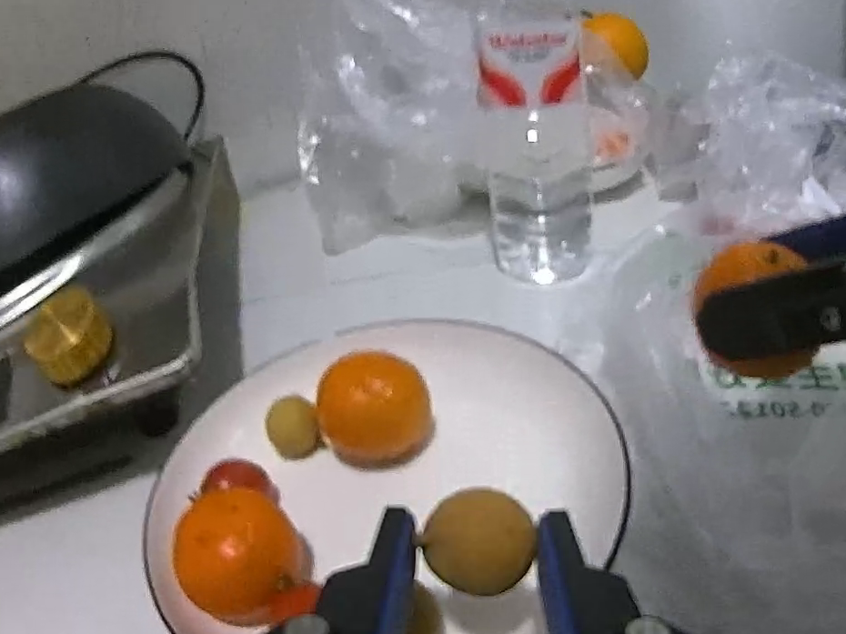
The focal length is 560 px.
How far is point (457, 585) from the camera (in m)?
0.115
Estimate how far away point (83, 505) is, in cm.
22.9
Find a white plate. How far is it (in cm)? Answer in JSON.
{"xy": [568, 384], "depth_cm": 21.5}
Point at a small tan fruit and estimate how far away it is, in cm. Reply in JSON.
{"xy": [481, 543], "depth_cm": 11.2}
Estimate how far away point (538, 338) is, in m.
0.291
